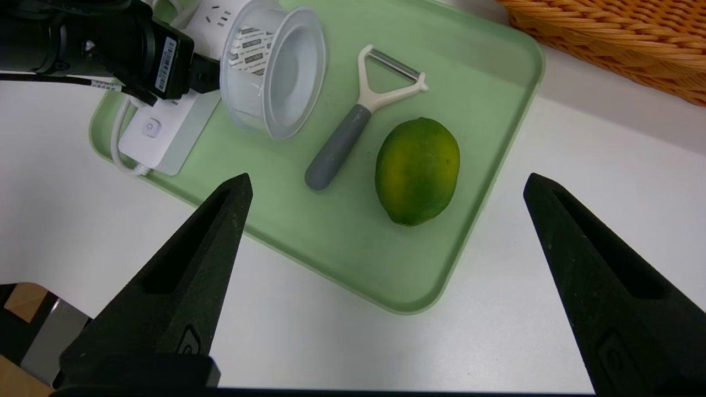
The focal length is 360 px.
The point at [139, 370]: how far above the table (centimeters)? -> It's 26.5 centimeters up.
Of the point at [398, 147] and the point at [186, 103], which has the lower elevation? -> The point at [186, 103] is lower.
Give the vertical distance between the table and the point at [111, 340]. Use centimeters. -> Its height is 26.1 centimeters.
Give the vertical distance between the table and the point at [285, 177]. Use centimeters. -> It's 0.0 centimeters up.
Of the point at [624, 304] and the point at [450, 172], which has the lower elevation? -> The point at [450, 172] is lower.
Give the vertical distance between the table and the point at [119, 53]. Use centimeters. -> It's 10.7 centimeters up.
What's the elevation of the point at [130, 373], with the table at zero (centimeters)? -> Its height is 26.5 centimeters.
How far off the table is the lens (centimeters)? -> The camera is at 31.8 centimeters.
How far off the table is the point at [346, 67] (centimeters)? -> It's 0.0 centimeters up.
